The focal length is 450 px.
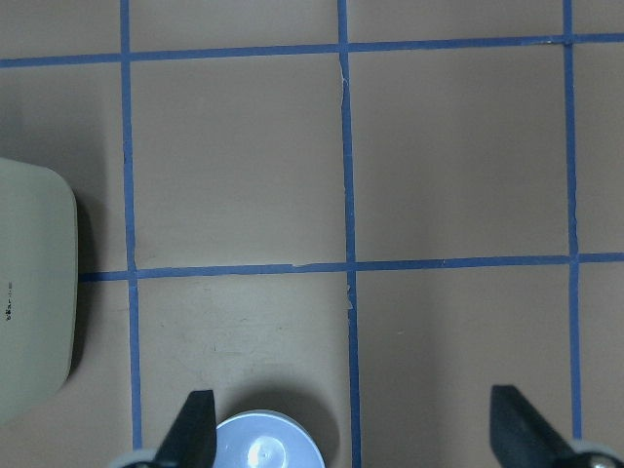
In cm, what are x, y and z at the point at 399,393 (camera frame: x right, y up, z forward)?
(9.3, -17.2, 49.5)

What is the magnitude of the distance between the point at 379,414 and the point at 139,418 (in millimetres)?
265

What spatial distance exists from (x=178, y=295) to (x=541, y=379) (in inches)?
16.03

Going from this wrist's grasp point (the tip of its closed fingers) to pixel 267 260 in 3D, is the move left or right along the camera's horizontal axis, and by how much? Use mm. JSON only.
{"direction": "left", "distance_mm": 64}

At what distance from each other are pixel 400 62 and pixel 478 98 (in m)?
0.093

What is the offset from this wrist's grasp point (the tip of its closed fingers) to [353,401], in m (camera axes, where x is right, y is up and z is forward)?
(0.030, -0.124, 0.336)

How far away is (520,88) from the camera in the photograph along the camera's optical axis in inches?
19.35

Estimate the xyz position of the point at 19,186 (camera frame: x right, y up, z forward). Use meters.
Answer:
(-0.261, 0.043, 0.399)

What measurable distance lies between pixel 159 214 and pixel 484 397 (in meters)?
0.408

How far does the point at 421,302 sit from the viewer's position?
494mm

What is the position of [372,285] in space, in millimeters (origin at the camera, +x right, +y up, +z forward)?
(64, -54, 494)

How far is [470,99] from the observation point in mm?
492

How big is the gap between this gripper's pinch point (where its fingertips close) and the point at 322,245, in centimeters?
33.8

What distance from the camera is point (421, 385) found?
49.4 cm

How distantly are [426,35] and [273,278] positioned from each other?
313 mm

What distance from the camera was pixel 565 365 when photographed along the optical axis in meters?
0.492

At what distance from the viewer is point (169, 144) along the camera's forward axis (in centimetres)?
49.7

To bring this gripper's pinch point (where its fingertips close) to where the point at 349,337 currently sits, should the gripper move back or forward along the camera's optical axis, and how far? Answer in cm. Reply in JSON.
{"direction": "forward", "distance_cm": 33.5}

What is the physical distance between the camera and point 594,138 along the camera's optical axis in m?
0.490

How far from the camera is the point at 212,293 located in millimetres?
497

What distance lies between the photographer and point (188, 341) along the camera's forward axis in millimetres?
498

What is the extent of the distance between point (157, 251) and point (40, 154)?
0.168m
